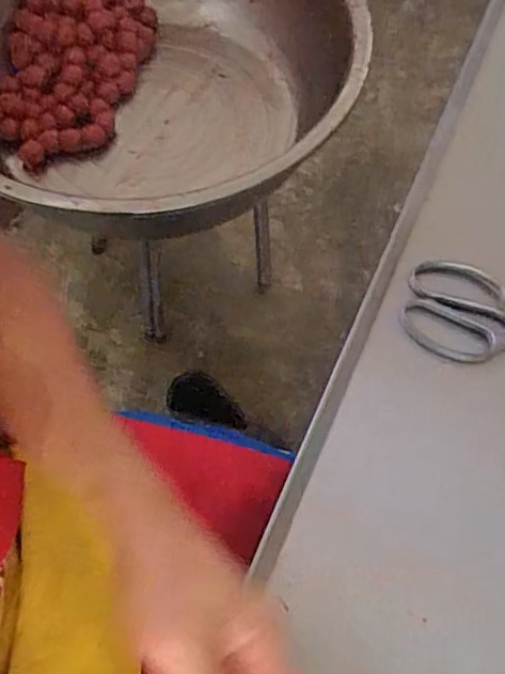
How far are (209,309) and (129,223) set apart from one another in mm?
521

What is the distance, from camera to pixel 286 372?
140.7 cm

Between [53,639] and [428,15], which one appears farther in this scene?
[428,15]

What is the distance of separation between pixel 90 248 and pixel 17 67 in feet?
1.432

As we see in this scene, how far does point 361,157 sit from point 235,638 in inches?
55.71

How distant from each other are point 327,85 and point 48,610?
0.919 metres

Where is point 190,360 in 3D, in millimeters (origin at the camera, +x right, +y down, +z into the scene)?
(-137, 52, 1415)

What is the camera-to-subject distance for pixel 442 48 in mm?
1655

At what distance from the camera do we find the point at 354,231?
1519mm

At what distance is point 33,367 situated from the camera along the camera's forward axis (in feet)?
1.234

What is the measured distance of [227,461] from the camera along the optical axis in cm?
57.1

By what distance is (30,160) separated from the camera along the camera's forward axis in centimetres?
100.0

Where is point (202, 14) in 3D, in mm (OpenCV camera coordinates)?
(-84, -534, 1070)

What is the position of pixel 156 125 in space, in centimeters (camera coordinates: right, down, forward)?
(-15.5, -34.1, 103.9)

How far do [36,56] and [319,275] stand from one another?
2.388 feet

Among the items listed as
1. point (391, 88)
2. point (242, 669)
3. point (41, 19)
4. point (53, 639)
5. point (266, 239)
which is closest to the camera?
point (242, 669)

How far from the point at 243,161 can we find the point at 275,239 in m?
0.506

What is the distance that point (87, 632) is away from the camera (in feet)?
1.419

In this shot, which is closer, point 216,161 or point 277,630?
point 277,630

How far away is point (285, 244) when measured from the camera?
4.900ft

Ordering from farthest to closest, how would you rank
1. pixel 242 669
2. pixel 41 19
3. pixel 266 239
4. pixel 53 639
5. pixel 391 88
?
pixel 391 88 > pixel 266 239 > pixel 41 19 > pixel 53 639 > pixel 242 669

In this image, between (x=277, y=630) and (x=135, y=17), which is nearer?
(x=277, y=630)

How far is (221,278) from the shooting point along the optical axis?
56.31 inches
